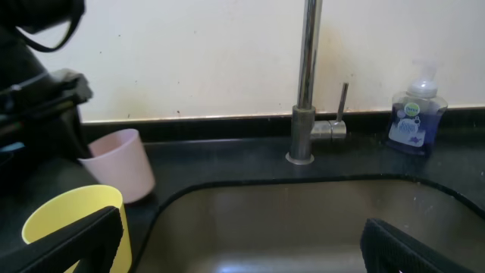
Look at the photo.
Operator: Seen from the camera, is the motion left or right when the hand shifts sideways from where the pink cup near [118, 164] is to where the faucet near [306, 83] is?
Robot: right
Operator: Turn this picture upside down. Is the blue soap bottle near [414, 118] then on the right or left of the faucet near [306, 83]?
Robot: left
Operator: Suppose the pink cup near [118, 164] and the blue soap bottle near [414, 118] swapped spots. In the image, which side of the blue soap bottle near [414, 118] would the pink cup near [118, 164] then be on: right or left?
Robot: right
Operator: After a quarter turn clockwise of the image, which of the blue soap bottle near [414, 118] or the pink cup near [118, 164] lies closer to the right edge?
Robot: the blue soap bottle
